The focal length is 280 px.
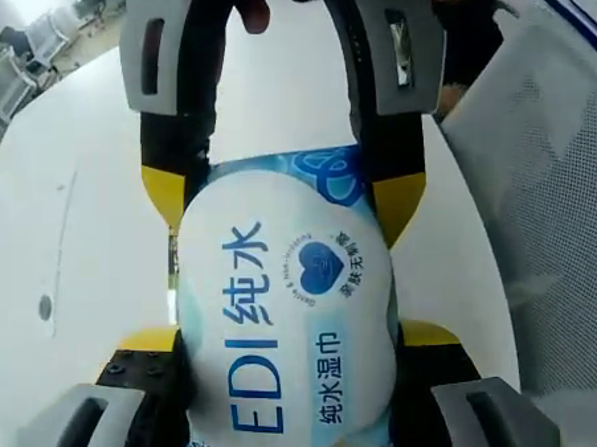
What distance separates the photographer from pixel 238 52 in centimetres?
41.9

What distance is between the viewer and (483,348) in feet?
0.70

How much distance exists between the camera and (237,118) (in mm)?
354

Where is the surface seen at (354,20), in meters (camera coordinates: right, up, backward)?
(0.017, 0.057, -0.064)

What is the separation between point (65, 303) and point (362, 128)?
16.64 inches

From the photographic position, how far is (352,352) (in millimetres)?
81

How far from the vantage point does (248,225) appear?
96mm

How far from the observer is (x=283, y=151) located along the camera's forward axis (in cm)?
32.4

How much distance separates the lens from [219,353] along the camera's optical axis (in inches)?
3.32

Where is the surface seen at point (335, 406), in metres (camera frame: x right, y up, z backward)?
(0.013, -0.059, -0.076)

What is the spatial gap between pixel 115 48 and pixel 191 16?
0.79 m

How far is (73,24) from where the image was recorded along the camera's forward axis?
2221mm

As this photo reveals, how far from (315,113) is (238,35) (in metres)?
0.28

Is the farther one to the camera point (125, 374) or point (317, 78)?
point (317, 78)

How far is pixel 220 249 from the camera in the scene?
94 millimetres

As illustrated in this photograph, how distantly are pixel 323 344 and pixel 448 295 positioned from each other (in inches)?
8.42

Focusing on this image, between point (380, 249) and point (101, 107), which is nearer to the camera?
point (380, 249)

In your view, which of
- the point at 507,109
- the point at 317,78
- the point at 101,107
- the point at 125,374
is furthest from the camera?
the point at 101,107

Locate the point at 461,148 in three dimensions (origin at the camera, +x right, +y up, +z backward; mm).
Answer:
(200, 87, -293)

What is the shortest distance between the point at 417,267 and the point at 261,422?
222mm

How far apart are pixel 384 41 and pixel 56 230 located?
49.7 centimetres

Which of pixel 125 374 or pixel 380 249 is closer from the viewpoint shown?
pixel 125 374

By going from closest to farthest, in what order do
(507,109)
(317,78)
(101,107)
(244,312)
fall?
1. (244,312)
2. (507,109)
3. (317,78)
4. (101,107)
